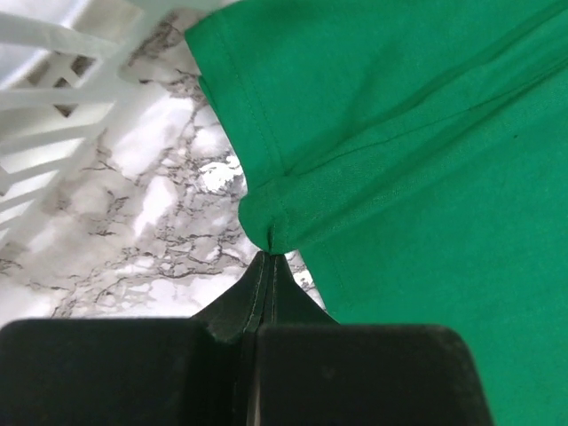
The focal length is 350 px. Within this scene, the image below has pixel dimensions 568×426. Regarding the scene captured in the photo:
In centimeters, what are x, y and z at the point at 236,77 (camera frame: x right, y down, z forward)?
(-2.5, -7.1, 17.6)

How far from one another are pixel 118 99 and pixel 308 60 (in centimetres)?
9.2

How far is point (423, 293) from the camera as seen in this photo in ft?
0.653

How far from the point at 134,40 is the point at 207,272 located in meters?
0.129

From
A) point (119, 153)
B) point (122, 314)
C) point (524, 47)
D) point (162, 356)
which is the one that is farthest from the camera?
point (122, 314)

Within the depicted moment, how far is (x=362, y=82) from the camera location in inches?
6.83

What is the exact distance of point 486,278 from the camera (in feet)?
0.635

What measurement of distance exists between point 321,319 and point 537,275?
171 millimetres

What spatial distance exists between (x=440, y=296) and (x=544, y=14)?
5.83 inches

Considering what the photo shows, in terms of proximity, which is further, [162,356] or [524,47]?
[524,47]

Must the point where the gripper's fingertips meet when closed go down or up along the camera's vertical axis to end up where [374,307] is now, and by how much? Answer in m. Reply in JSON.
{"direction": "down", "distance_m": 0.034}

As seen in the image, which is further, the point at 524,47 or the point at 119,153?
the point at 119,153

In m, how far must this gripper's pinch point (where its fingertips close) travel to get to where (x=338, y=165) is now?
0.062

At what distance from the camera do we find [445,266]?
19.4 cm

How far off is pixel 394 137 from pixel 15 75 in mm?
154

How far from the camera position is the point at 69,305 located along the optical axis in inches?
8.85

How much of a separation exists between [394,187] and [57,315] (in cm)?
22.8

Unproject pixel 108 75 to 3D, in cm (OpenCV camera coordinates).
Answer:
(-6.7, -5.4, 13.0)

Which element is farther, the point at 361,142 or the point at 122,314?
the point at 122,314

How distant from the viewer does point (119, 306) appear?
22.1cm

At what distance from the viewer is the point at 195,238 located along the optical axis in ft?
0.669

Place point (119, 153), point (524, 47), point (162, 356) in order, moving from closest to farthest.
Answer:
point (162, 356) → point (524, 47) → point (119, 153)

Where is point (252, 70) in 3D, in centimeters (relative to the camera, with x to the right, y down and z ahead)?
(-1.7, -7.4, 17.4)

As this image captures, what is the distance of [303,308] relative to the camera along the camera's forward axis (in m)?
0.086

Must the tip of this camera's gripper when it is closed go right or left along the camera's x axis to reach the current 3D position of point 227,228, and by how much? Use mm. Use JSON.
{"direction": "left", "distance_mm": 27}

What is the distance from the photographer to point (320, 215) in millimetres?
183

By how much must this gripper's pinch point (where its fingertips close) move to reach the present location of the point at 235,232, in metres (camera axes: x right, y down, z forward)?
(-0.023, -0.010, 0.051)
